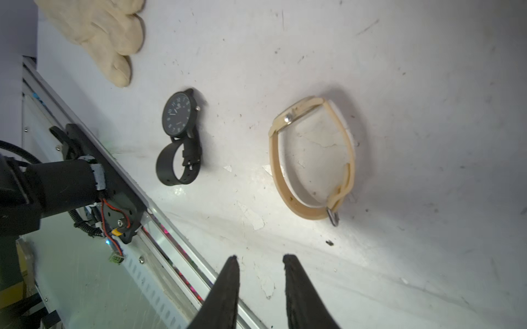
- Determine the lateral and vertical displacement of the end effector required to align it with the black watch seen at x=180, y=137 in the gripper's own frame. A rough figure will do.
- 7 centimeters to the left and 3 centimeters up should do it.
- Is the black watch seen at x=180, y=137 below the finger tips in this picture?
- No.
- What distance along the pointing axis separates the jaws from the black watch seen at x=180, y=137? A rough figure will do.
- 10 centimeters ahead.
